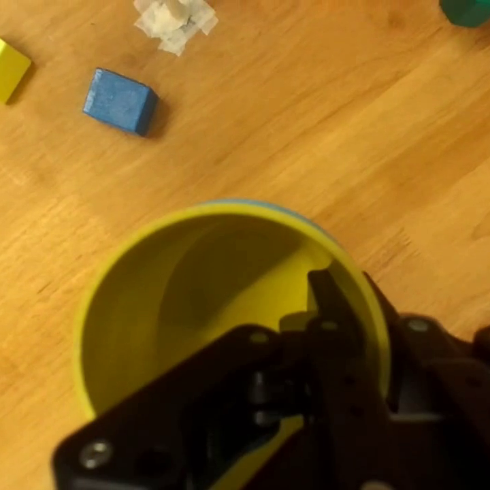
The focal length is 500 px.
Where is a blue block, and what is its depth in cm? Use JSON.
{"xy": [121, 99], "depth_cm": 29.8}
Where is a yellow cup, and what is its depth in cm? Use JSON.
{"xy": [206, 274], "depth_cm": 20.0}
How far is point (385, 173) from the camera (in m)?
0.332
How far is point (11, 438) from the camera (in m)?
0.345
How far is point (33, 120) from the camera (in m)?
0.327
